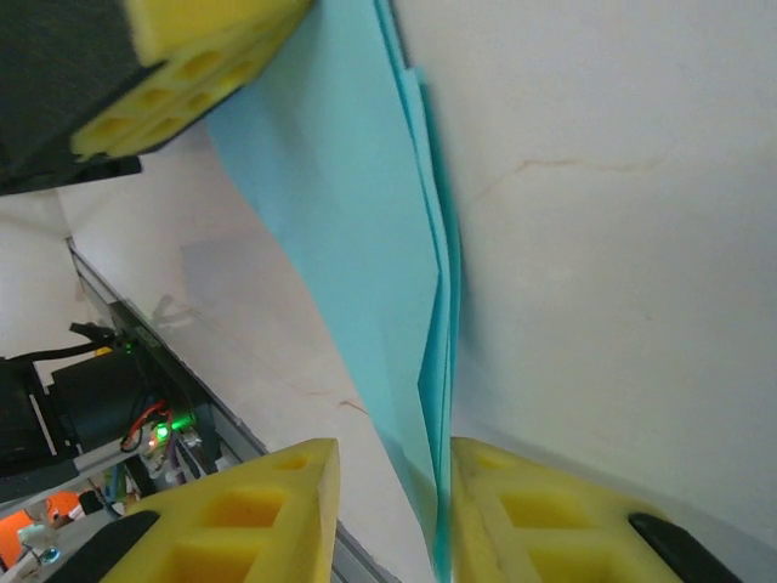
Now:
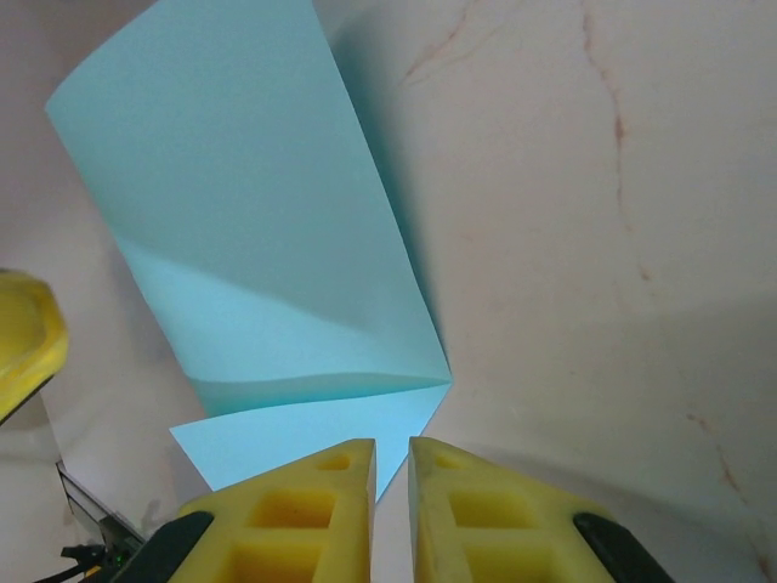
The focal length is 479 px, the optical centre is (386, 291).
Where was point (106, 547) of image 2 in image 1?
[115, 331]
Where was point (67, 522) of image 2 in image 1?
[78, 299]
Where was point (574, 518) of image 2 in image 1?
on the gripper
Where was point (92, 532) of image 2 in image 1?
[103, 314]
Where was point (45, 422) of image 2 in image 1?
[54, 195]
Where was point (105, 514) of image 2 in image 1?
[115, 299]
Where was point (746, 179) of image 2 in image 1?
out of view
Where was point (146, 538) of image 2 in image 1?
[159, 333]
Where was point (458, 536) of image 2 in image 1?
on the gripper
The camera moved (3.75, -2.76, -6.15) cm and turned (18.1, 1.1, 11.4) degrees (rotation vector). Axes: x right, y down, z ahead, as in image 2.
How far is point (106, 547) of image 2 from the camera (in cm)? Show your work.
In image 1: (115, 331)
Lens distortion: small
Corrected for the turn = (115, 331) rotated by (-18.1, -1.1, -11.4) degrees = (105, 556)
Disparity in y = 556 - 547 = 9 px, too small to triangulate
Estimated depth: about 44.1 cm
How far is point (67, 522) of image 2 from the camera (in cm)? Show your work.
In image 1: (78, 299)
Lens distortion: small
Corrected for the turn = (78, 299) rotated by (-18.1, -1.1, -11.4) degrees = (64, 527)
Disparity in y = 527 - 522 = 5 px, too small to triangulate
Estimated depth: about 61.3 cm
